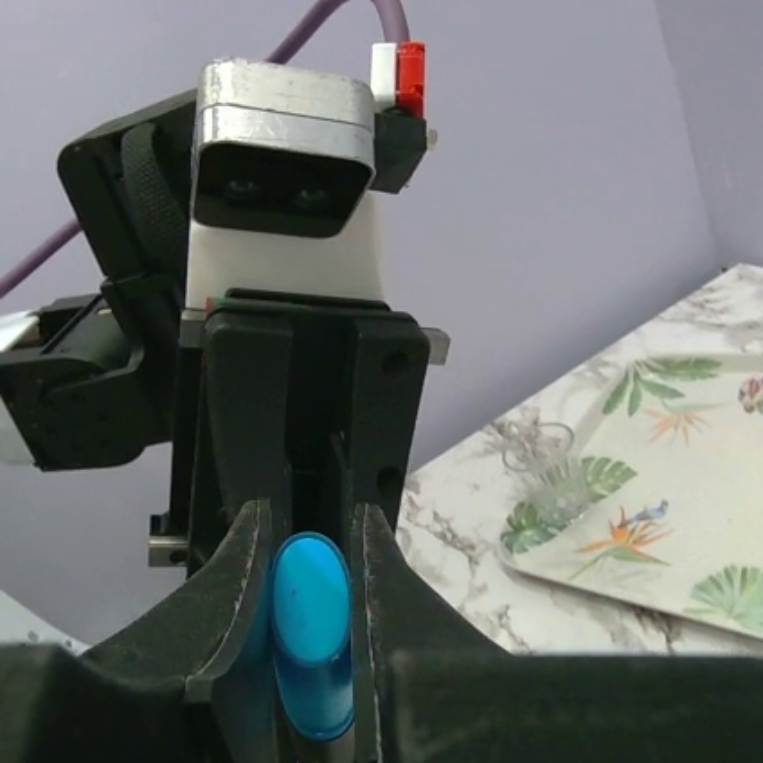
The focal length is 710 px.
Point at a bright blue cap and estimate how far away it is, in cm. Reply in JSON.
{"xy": [312, 578], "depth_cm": 11.6}
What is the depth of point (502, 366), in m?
0.840
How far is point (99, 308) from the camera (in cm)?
29.1
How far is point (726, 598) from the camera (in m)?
0.480
